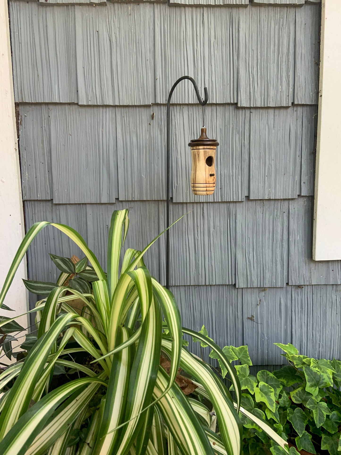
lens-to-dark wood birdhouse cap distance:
80.8cm
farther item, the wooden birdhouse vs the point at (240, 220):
the point at (240, 220)
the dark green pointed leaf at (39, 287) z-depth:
74.0cm
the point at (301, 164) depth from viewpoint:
96.5cm
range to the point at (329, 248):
97.3cm
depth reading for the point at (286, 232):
98.5cm
